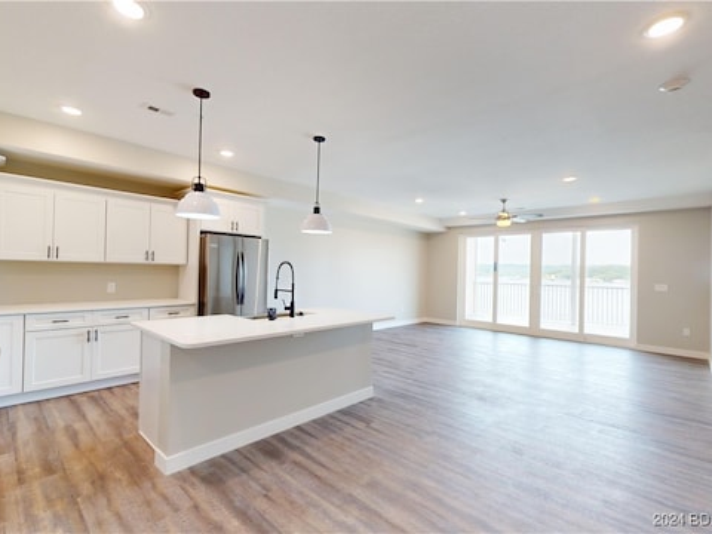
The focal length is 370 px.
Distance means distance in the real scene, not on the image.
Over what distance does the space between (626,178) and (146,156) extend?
236 inches

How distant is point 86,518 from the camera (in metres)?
1.94

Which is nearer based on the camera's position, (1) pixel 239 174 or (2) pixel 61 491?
(2) pixel 61 491

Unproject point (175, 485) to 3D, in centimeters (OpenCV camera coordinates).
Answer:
(-111, 134, 224)

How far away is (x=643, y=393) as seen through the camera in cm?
406

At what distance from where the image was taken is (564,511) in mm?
2066

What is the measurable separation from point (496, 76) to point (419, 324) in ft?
23.5

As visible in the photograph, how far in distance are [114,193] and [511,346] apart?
6.36 metres

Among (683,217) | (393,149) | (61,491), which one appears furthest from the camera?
(683,217)

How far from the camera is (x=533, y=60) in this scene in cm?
219

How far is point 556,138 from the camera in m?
3.47

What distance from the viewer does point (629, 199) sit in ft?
20.6

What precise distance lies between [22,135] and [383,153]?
11.1 feet

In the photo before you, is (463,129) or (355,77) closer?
(355,77)

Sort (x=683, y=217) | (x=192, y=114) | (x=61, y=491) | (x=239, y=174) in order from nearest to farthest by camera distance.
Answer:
(x=61, y=491) < (x=192, y=114) < (x=239, y=174) < (x=683, y=217)

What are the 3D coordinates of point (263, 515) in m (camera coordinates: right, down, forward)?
(-0.51, 1.36, 2.00)

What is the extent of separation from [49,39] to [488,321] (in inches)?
329

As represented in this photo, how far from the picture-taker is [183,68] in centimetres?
239

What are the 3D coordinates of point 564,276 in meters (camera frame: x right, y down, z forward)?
(4.22, 0.20, 7.39)

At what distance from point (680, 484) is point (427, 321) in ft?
22.9

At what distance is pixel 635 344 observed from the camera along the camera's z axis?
6476 mm

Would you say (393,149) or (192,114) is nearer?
(192,114)

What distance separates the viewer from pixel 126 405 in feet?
11.3
